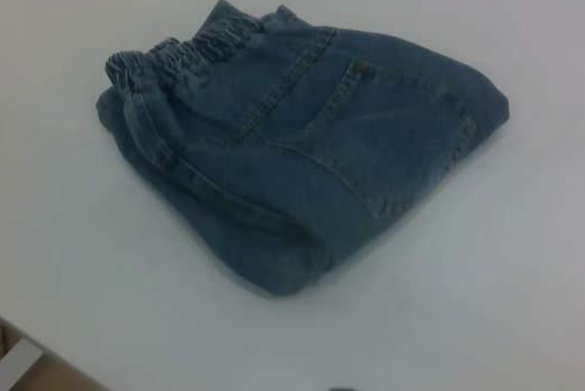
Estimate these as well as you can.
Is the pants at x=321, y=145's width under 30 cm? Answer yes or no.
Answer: yes
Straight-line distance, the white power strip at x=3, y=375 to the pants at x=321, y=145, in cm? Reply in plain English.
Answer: A straight line from the white power strip at x=3, y=375 to the pants at x=321, y=145 would be 120.2 cm long.
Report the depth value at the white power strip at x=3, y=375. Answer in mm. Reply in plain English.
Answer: Measured from the camera, the white power strip at x=3, y=375 is 1499 mm away.
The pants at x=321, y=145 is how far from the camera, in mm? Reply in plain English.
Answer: The pants at x=321, y=145 has a depth from the camera of 497 mm.
